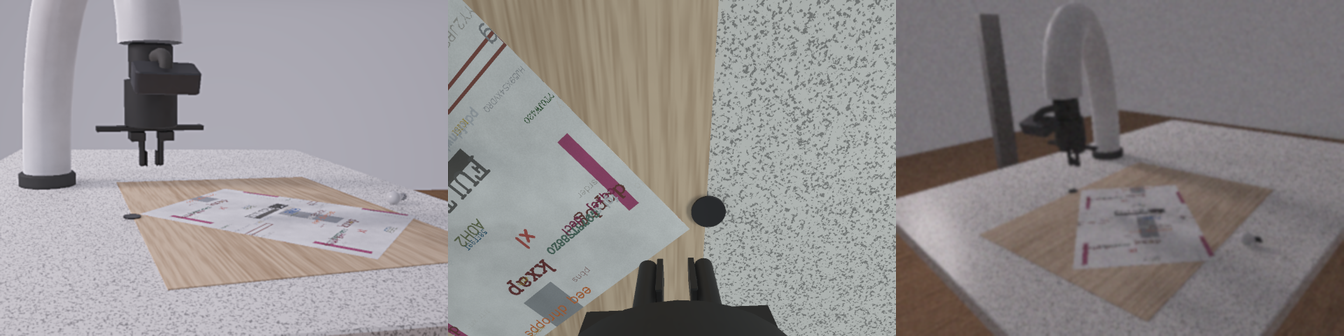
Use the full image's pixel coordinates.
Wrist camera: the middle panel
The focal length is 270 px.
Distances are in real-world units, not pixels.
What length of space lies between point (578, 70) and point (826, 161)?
0.512ft

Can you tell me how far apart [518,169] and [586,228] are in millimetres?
57

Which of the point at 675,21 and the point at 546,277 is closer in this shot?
the point at 675,21

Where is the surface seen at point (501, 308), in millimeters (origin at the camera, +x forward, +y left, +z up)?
(206, 132, -109)

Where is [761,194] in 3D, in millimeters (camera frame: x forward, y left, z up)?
(173, -58, -18)

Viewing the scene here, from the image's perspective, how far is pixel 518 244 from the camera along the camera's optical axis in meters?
0.185

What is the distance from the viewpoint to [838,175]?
168 millimetres

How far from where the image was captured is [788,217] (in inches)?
7.03

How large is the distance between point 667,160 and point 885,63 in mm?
131

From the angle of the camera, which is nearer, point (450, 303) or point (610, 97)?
point (610, 97)

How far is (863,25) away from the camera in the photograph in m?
0.138

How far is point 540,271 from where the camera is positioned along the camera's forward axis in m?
0.194

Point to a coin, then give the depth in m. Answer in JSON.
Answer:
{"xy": [708, 211], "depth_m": 0.173}

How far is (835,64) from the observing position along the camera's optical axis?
145 mm

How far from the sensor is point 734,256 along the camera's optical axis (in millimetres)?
190

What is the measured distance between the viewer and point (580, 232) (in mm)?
182

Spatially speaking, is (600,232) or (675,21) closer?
(675,21)

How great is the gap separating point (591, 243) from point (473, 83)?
0.120 m
